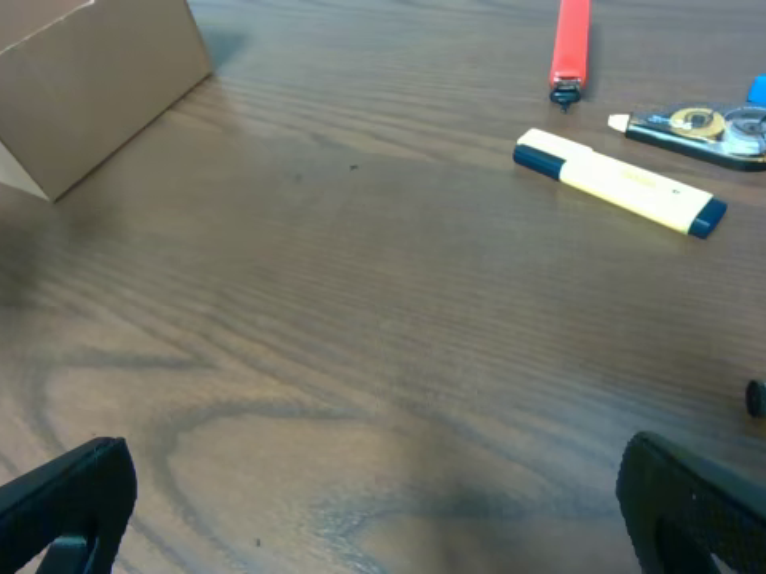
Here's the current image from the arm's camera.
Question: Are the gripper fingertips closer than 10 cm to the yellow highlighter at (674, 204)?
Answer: no

